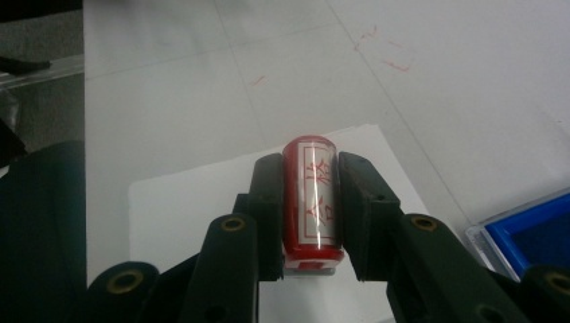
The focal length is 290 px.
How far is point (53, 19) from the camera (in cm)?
121.1
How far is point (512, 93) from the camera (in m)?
0.205
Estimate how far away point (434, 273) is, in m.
0.054
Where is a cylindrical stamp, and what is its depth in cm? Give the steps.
Location: (311, 224)
Edges: (307, 136), (315, 270)
Span in pixels = √((315 − 307)² + (270 − 136)²) = 134 px
True span ≈ 4.4 cm
Distance = focal length × true span / span in pixels = 290 × 4.4 / 134 = 9.5 cm
